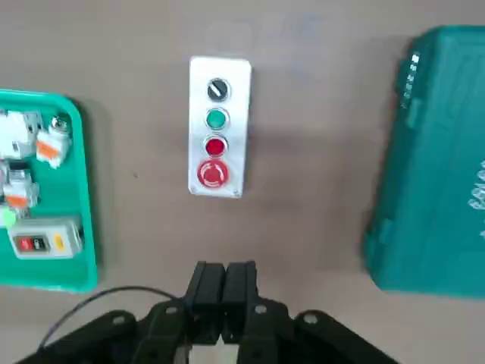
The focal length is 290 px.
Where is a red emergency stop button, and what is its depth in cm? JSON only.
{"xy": [213, 172], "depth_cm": 36.8}
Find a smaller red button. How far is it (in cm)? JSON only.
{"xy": [214, 144], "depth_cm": 35.9}
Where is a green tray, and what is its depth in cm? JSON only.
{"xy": [64, 191], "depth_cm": 48.0}
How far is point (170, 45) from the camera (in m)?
0.40
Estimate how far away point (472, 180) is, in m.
0.36
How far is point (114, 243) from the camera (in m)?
0.51
